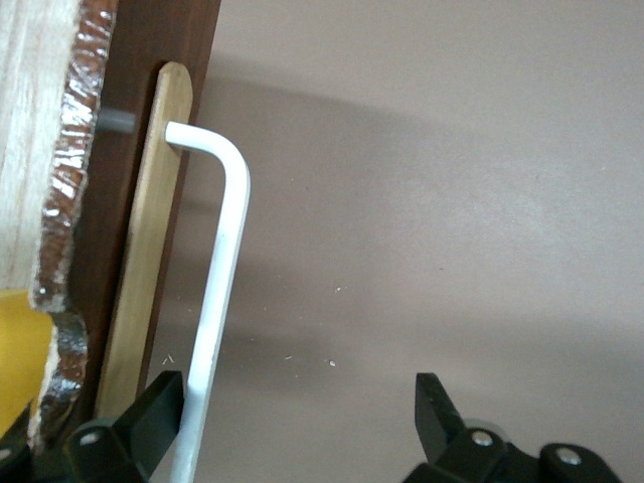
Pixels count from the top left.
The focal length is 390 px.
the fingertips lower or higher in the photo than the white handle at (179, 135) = Lower
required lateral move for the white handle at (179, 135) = Left
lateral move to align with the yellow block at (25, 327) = Left 10.3cm
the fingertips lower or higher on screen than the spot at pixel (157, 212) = Lower
